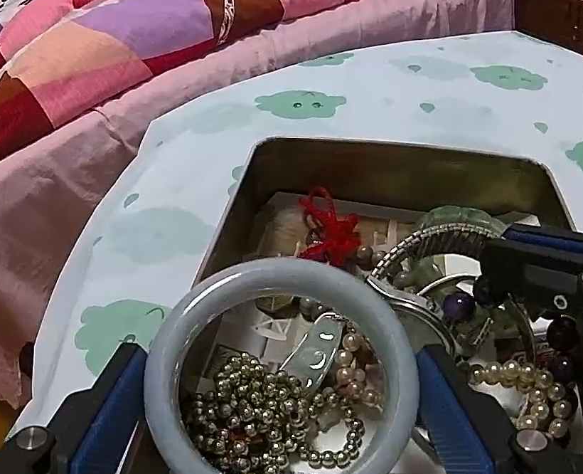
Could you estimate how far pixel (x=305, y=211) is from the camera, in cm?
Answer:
23 cm.
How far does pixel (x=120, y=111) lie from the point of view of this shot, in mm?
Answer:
Around 696 mm.
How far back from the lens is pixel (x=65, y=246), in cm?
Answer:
Close to 70 cm.
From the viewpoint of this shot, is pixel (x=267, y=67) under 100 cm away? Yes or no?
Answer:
yes
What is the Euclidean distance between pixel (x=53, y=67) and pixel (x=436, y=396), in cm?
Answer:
About 80 cm, straight-line.
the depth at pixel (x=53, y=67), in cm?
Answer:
65 cm, roughly.
